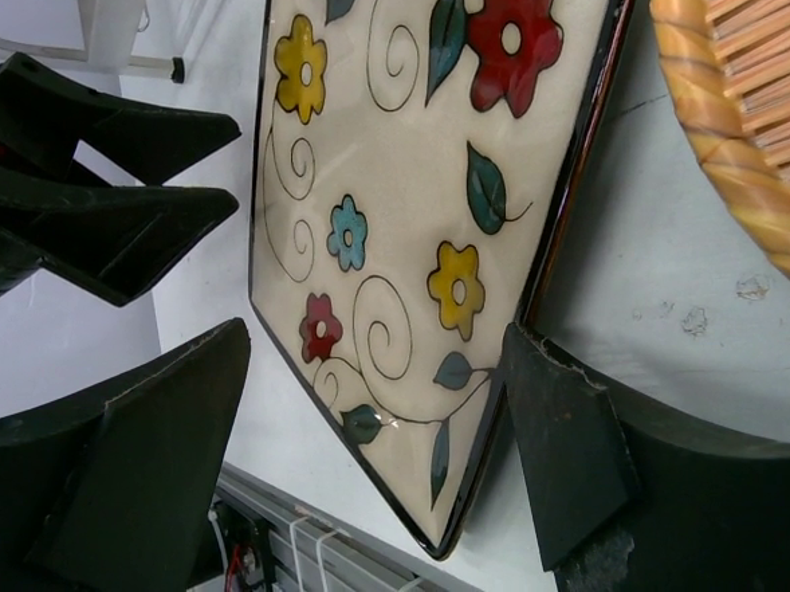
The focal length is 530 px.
- To spot the woven orange-tan plate located at (x=739, y=14) near the end of an edge-to-edge sweep of the photo, should the sweep begin at the right or left edge?
= left
- Which way should the woven orange-tan plate located at (x=739, y=14) slide to reach the farther side edge of the photo, right or left?
= left
